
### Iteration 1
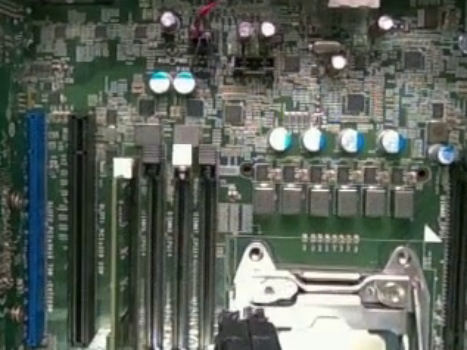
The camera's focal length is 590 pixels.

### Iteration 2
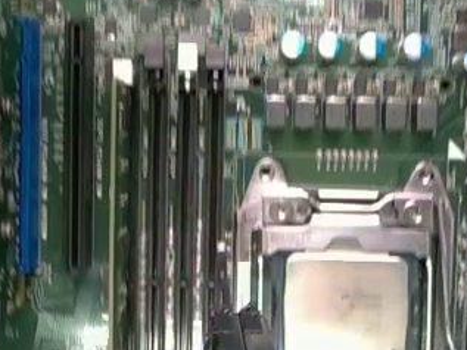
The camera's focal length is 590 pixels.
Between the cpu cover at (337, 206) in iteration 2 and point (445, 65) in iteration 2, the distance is 6.2 centimeters.
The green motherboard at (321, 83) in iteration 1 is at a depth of 22.1 centimeters.
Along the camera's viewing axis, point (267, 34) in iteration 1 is 20.7 centimeters out.
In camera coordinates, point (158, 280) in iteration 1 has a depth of 22.7 centimeters.
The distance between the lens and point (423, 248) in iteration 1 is 22.8 centimeters.
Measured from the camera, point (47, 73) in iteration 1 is 22.1 centimeters away.
